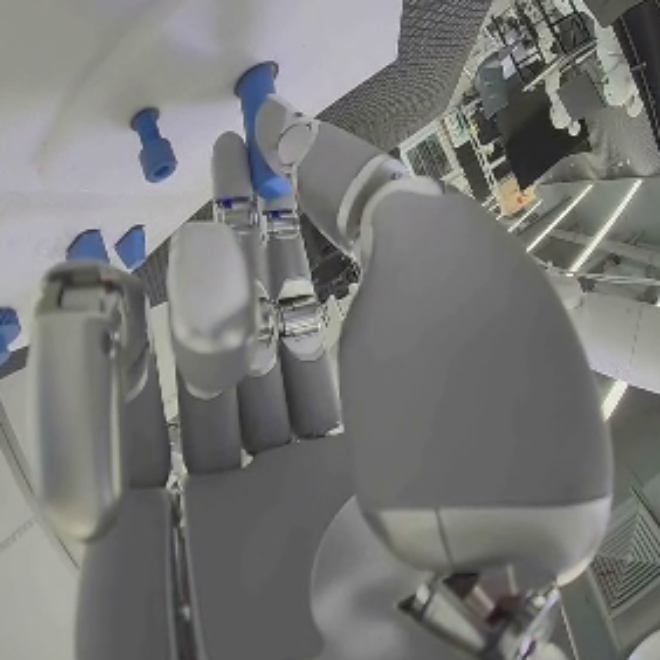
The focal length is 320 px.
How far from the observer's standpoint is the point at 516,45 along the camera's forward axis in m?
1.690

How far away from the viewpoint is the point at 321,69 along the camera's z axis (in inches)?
5.87

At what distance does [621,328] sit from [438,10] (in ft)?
1.294

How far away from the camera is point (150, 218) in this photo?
0.617 ft

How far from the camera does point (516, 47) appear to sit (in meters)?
1.699

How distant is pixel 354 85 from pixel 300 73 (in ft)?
0.247

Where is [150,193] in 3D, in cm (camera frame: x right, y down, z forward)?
(-10.3, -5.8, 15.6)

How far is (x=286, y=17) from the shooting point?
0.096 meters

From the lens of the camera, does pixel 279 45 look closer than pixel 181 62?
No

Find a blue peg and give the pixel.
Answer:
[256,99]

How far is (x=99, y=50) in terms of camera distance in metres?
0.059

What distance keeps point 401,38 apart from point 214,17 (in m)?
0.151

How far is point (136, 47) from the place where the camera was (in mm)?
68

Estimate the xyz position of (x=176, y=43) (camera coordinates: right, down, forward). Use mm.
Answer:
(-51, -71, 76)

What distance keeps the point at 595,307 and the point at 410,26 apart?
40.6cm

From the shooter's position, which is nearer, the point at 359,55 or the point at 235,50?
the point at 235,50

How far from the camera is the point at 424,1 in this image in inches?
5.52

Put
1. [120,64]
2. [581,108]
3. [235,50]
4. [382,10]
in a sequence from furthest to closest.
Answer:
1. [581,108]
2. [382,10]
3. [235,50]
4. [120,64]
